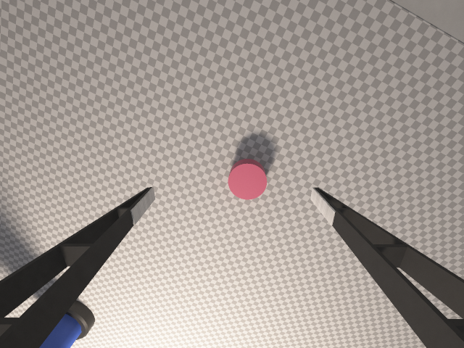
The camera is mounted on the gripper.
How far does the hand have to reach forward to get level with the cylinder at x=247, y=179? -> 10.3 cm
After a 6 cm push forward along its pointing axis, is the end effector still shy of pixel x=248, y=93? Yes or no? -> yes
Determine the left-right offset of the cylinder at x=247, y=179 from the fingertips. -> right: 1.8 cm
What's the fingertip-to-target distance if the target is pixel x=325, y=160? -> 16.6 cm
